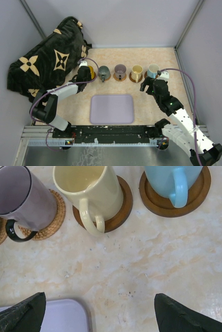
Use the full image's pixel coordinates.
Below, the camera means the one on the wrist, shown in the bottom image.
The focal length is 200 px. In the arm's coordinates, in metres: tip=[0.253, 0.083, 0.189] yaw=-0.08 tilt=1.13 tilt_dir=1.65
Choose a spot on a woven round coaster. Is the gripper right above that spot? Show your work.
Woven round coaster: at (58, 212)
Where the gripper would land: (136, 306)
Gap right in the picture ~ -0.141 m
Gap up in the picture ~ 0.177 m
Picture right, in the arm's axes = (cos(yaw), sin(yaw)) = (cos(-0.08), sin(-0.08)) = (0.997, -0.080)
Picture up, in the arm's axes = (-sin(yaw), cos(yaw)) = (0.080, 0.997)
Move = gap right * picture right + gap up * picture up = -0.141 * (0.997, -0.080) + 0.177 * (0.080, 0.997) = (-0.126, 0.188) m
New position = tip + move = (0.253, 0.083) + (-0.126, 0.188) = (0.127, 0.271) m
Distance to move = sqrt((-0.126)**2 + 0.188**2) = 0.226 m
Lined up (within 0.02 m)? 0.226 >= 0.02, so no
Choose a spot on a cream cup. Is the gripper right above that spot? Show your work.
Cream cup: at (87, 180)
Where the gripper would land: (136, 306)
Gap right in the picture ~ -0.069 m
Gap up in the picture ~ 0.209 m
Picture right, in the arm's axes = (cos(yaw), sin(yaw)) = (cos(-0.08), sin(-0.08)) = (0.997, -0.080)
Picture up, in the arm's axes = (-sin(yaw), cos(yaw)) = (0.080, 0.997)
Move = gap right * picture right + gap up * picture up = -0.069 * (0.997, -0.080) + 0.209 * (0.080, 0.997) = (-0.052, 0.214) m
New position = tip + move = (0.253, 0.083) + (-0.052, 0.214) = (0.201, 0.297) m
Distance to move = sqrt((-0.052)**2 + 0.214**2) = 0.220 m
Lined up (within 0.02 m)? 0.220 >= 0.02, so no
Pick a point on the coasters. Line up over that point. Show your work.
Coasters: at (122, 209)
Where the gripper would land: (136, 306)
Gap right in the picture ~ -0.016 m
Gap up in the picture ~ 0.159 m
Picture right, in the arm's axes = (cos(yaw), sin(yaw)) = (cos(-0.08), sin(-0.08)) = (0.997, -0.080)
Picture up, in the arm's axes = (-sin(yaw), cos(yaw)) = (0.080, 0.997)
Move = gap right * picture right + gap up * picture up = -0.016 * (0.997, -0.080) + 0.159 * (0.080, 0.997) = (-0.003, 0.160) m
New position = tip + move = (0.253, 0.083) + (-0.003, 0.160) = (0.250, 0.243) m
Distance to move = sqrt((-0.003)**2 + 0.160**2) = 0.160 m
Lined up to begin with (within 0.02 m)? 0.160 >= 0.02, so no
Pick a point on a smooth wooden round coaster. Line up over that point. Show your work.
Smooth wooden round coaster: at (197, 193)
Where the gripper would land: (136, 306)
Gap right in the picture ~ 0.102 m
Gap up in the picture ~ 0.169 m
Picture right, in the arm's axes = (cos(yaw), sin(yaw)) = (cos(-0.08), sin(-0.08)) = (0.997, -0.080)
Picture up, in the arm's axes = (-sin(yaw), cos(yaw)) = (0.080, 0.997)
Move = gap right * picture right + gap up * picture up = 0.102 * (0.997, -0.080) + 0.169 * (0.080, 0.997) = (0.115, 0.160) m
New position = tip + move = (0.253, 0.083) + (0.115, 0.160) = (0.368, 0.243) m
Distance to move = sqrt(0.115**2 + 0.160**2) = 0.197 m
Lined up to begin with (within 0.02 m)? 0.197 >= 0.02, so no
